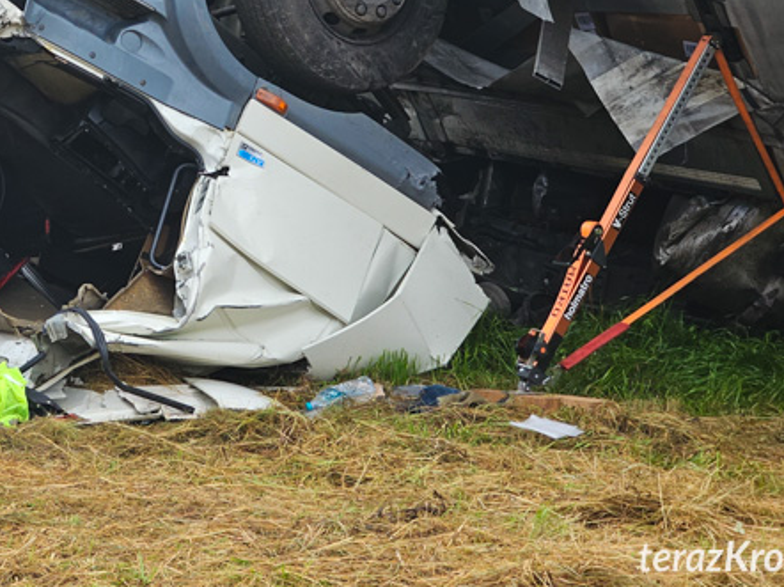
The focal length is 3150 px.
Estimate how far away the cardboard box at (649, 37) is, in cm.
1043.0
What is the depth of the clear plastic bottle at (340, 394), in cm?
1010.9
